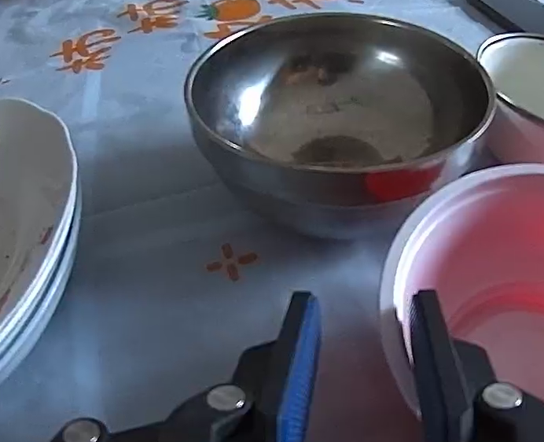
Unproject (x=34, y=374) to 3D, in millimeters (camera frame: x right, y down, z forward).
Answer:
(-97, 62, 170)

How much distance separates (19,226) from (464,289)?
190 millimetres

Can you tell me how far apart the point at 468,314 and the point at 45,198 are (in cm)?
17.6

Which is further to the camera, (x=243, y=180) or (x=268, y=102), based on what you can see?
(x=268, y=102)

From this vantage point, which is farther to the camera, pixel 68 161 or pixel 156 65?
pixel 156 65

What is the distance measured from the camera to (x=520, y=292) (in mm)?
158

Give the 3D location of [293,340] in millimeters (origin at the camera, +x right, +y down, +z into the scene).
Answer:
(4, 27, 105)

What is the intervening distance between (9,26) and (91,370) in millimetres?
424

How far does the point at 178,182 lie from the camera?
0.240m

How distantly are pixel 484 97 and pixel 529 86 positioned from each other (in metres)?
0.102

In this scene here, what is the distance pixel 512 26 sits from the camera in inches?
13.62

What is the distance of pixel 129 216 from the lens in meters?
0.225

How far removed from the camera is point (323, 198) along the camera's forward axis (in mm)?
161

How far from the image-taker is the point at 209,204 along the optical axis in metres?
0.227

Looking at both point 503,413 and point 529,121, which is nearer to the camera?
point 503,413

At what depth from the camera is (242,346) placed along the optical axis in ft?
0.576

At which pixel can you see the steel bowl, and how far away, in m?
(337, 119), 0.225 m

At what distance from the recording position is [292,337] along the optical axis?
0.106 m
